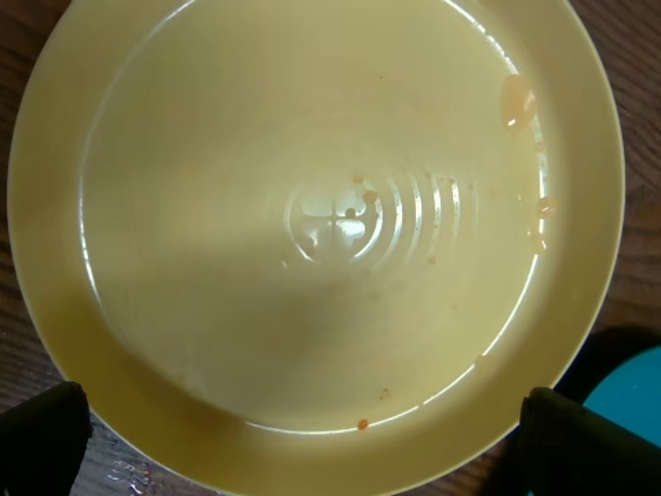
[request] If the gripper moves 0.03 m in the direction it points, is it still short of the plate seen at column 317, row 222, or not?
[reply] Yes.
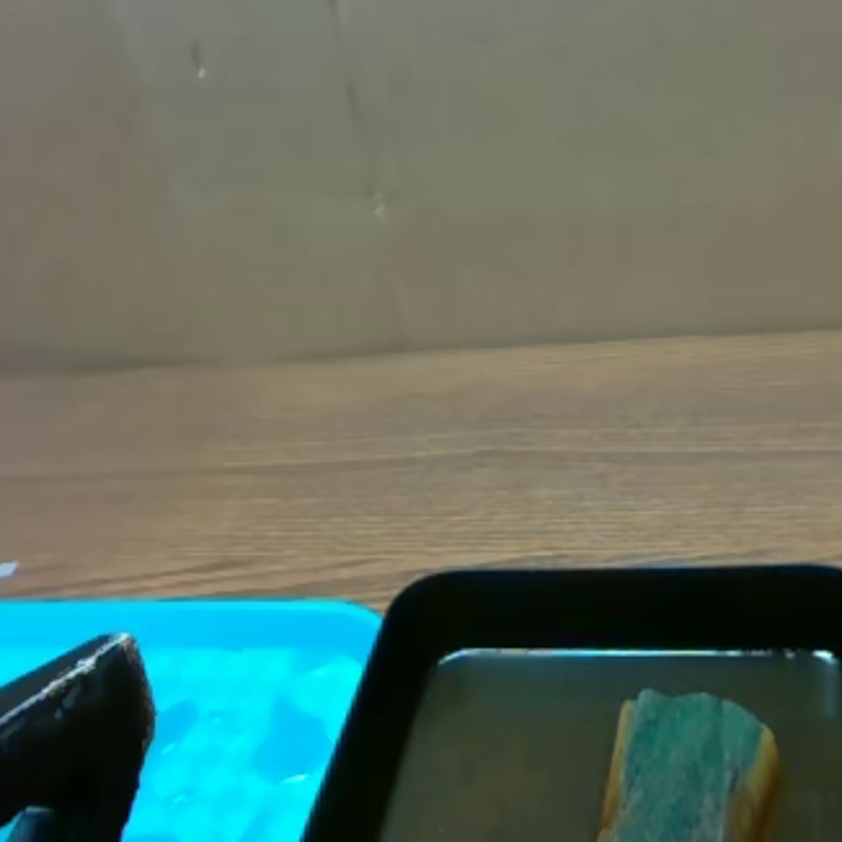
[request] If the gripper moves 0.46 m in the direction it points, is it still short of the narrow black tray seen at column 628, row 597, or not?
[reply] No.
